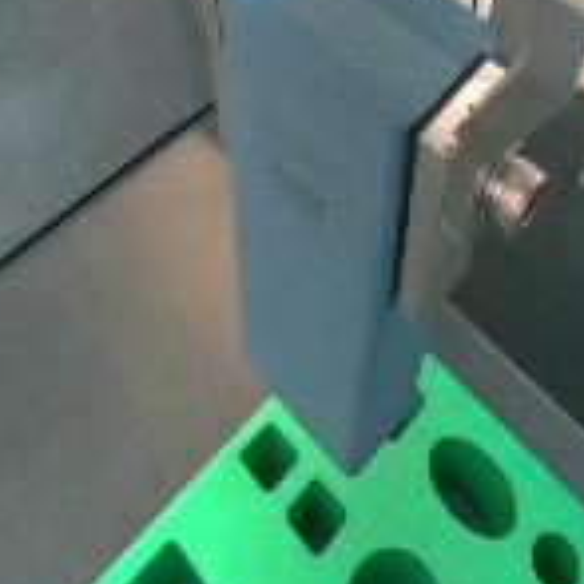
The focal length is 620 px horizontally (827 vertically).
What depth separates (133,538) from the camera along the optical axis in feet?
1.27

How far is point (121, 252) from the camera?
504mm

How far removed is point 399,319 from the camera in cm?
14.7

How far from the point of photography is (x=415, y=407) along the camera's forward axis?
1.283ft

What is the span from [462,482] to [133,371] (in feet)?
0.77

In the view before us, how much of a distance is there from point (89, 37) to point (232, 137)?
0.45m

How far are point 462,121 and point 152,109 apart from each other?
0.49 meters

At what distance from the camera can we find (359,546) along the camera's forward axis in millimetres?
332

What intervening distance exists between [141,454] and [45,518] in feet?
0.22

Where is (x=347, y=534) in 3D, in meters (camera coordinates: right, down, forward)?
(0.031, 0.100, 0.336)

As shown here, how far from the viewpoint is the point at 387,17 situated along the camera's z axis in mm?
120

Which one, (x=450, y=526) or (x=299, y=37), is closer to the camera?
(x=299, y=37)

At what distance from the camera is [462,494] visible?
0.40 m

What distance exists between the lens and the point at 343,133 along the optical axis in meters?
0.12

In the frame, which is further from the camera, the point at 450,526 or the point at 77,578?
the point at 77,578

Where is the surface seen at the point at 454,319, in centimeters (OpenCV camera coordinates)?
(12.3, 1.6, 46.7)

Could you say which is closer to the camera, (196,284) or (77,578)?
(77,578)

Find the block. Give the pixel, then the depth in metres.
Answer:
[303,212], 0.140 metres
